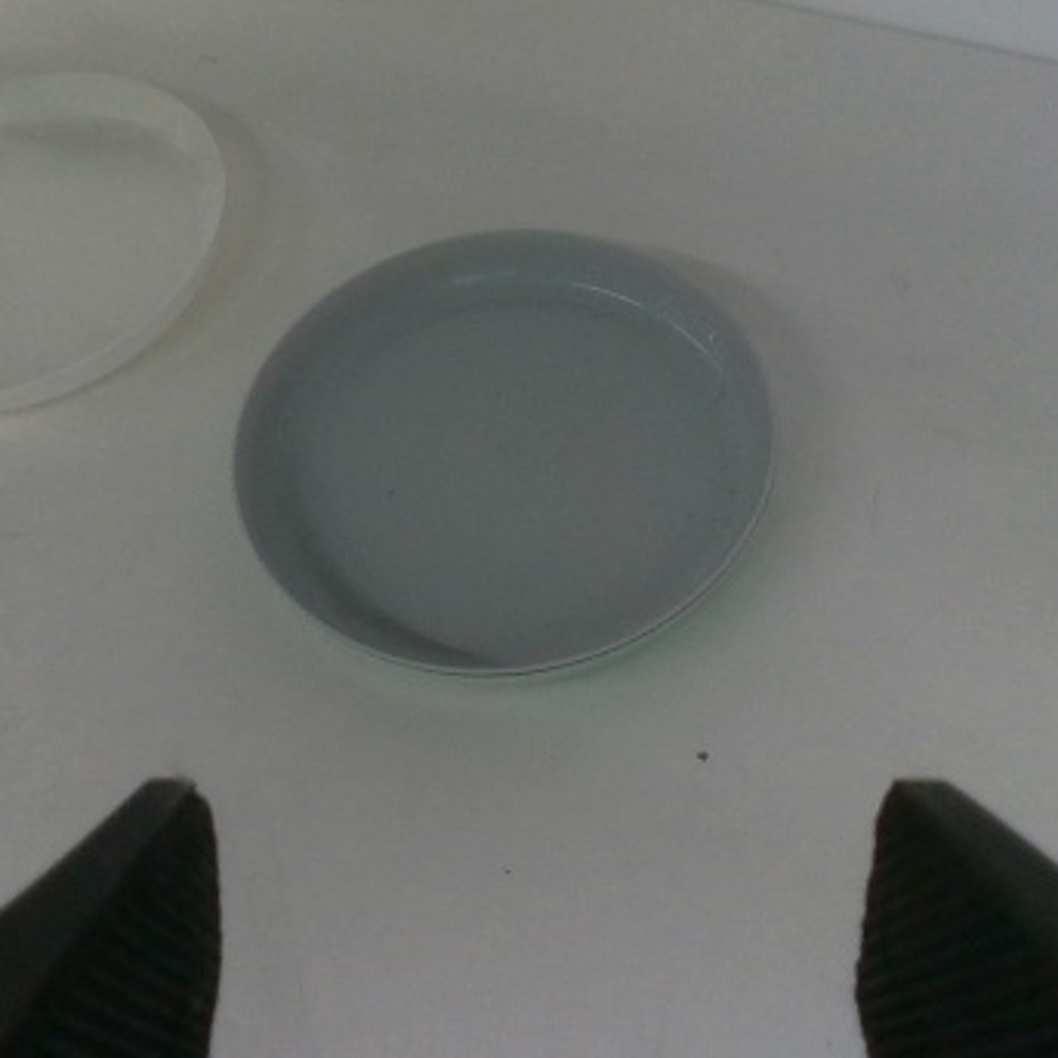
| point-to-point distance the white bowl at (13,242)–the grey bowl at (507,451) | 9.9 inches |
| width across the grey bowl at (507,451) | 7.2 inches |
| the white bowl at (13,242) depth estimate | 23.5 inches |
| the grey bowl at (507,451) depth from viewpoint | 19.2 inches |
